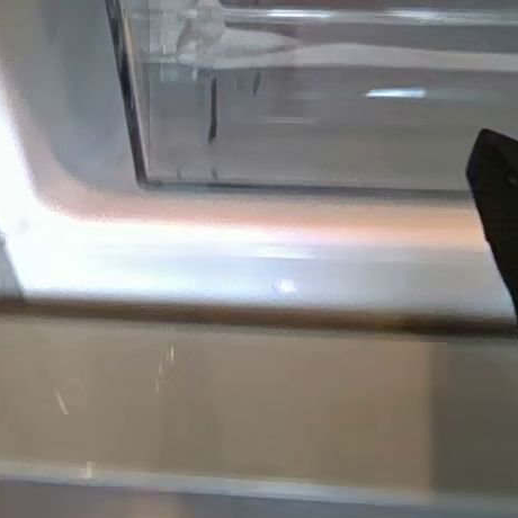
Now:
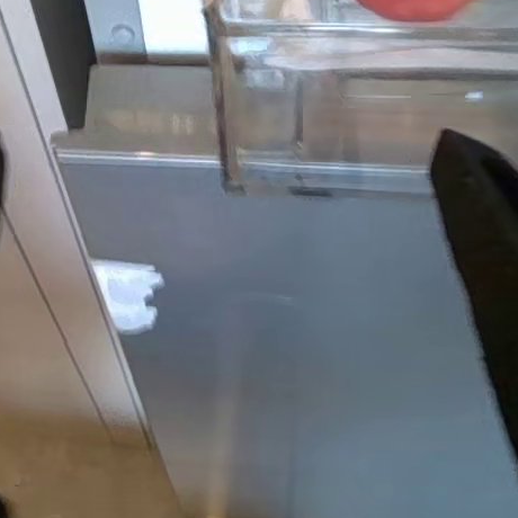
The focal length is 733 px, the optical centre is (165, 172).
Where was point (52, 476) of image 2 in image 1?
out of view
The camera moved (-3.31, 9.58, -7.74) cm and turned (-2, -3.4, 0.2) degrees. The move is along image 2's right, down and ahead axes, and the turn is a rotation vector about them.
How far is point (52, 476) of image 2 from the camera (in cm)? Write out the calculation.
In image 1: out of view, so can't triangulate
Depth by eye ~ 99.2 cm
